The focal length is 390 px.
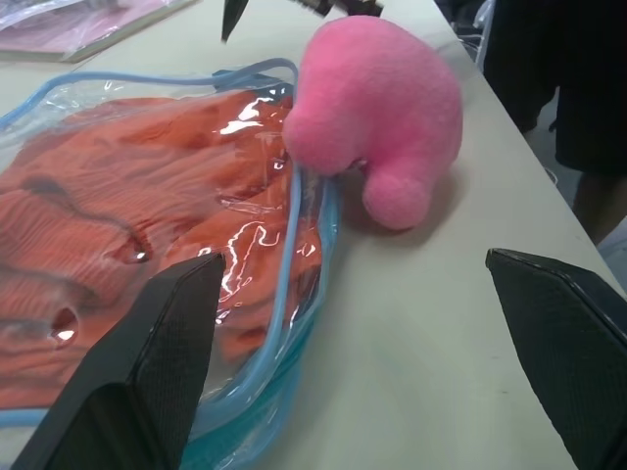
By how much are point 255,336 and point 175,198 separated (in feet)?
0.232

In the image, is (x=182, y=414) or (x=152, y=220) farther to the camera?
(x=152, y=220)

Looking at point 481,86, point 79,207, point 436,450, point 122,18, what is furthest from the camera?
point 122,18

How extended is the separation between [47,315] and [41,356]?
14mm

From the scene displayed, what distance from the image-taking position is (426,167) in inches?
6.88

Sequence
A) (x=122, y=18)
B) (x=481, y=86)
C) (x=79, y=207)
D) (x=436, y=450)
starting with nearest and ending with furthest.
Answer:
(x=436, y=450) < (x=79, y=207) < (x=481, y=86) < (x=122, y=18)

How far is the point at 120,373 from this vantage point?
0.055 meters

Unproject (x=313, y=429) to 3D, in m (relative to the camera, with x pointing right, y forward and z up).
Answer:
(0.000, 0.121, -0.061)

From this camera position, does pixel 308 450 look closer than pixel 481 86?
Yes

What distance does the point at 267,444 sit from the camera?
0.115 meters

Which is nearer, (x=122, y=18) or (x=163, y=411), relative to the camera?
(x=163, y=411)

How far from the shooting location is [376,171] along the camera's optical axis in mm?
177

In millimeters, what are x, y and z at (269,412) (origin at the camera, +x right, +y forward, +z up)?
(-14, 123, -56)

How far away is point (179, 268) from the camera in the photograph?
8.3 centimetres

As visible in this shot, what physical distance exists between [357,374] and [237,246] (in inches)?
2.50

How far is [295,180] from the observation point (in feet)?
0.568

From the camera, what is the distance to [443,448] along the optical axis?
11.4 cm

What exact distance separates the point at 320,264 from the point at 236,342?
0.044 metres

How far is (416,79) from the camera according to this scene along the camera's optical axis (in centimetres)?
16.3

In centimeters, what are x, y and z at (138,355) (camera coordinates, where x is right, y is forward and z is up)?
(-2.6, 5.8, -1.8)

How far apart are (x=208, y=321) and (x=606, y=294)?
78mm

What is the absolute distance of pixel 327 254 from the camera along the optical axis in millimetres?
159

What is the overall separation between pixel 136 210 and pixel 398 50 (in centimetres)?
12.7
